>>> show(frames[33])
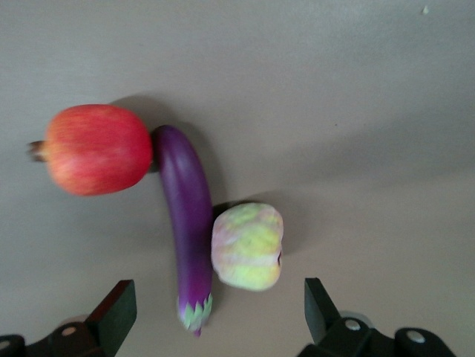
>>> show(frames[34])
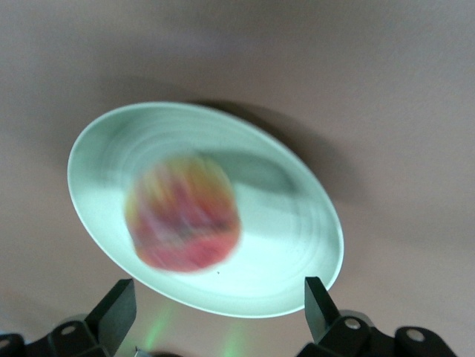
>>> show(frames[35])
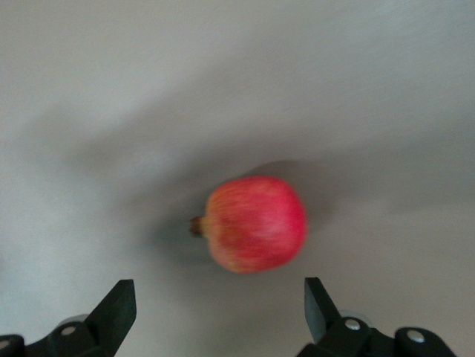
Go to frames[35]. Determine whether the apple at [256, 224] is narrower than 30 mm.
No.
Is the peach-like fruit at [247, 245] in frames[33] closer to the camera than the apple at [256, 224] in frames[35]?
No.
